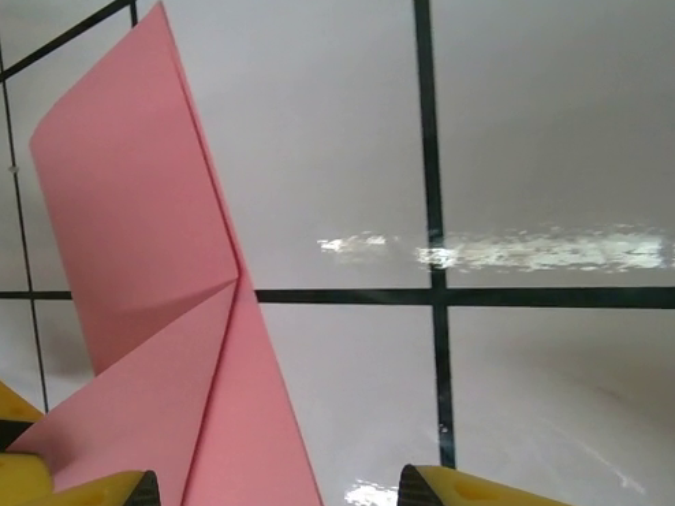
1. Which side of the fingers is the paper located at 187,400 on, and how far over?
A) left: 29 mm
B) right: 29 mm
A
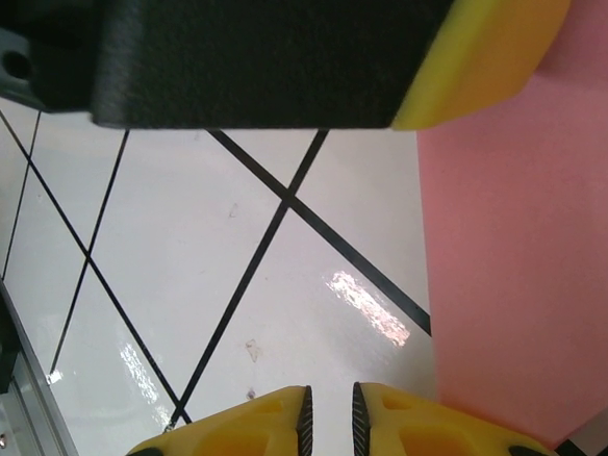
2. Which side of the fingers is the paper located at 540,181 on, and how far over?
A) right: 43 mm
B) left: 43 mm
A
